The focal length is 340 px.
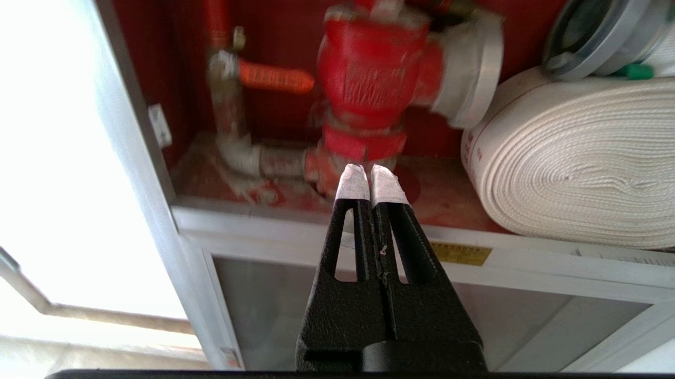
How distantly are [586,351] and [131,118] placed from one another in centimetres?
72.8

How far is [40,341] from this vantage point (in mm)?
1250

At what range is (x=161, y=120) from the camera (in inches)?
13.72

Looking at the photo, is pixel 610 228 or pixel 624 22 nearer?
pixel 624 22

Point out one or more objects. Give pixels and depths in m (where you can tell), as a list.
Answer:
- rolled white hose (575, 163): 0.352 m
- small brass plate (461, 253): 0.409 m
- fire hydrant cabinet (158, 173): 0.364 m
- smaller dark glass pane (274, 310)
- orange lever handle (274, 79): 0.340 m
- red valve (372, 79): 0.317 m

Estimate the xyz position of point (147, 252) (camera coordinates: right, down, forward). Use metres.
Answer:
(-0.485, 0.156, 0.858)

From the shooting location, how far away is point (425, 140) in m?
0.518

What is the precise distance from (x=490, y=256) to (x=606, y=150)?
0.533 ft

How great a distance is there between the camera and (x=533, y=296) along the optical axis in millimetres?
455

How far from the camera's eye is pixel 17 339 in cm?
124.4

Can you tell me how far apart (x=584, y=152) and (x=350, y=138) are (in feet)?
0.787

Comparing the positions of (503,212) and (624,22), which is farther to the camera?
(503,212)

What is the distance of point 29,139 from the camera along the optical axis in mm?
631

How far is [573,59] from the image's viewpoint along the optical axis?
0.312 meters

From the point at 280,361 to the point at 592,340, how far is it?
565 millimetres

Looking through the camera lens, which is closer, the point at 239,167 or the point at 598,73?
the point at 598,73

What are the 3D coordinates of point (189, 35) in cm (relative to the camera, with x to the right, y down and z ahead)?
(-18.9, -19.6, 42.6)

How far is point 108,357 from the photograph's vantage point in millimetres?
1222
